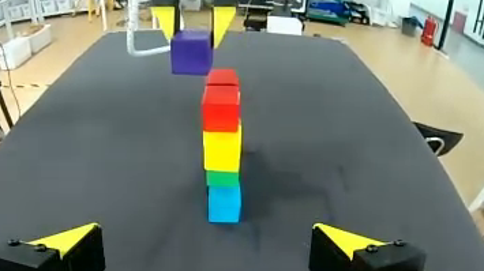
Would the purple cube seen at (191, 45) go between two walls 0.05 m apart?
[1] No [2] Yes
2
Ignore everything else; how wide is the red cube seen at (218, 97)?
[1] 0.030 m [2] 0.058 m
1
